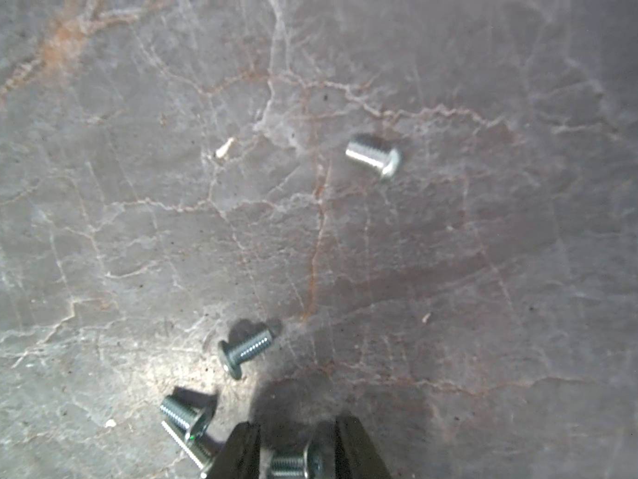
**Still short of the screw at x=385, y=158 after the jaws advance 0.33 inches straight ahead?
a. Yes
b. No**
a

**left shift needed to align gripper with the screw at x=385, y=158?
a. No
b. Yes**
a

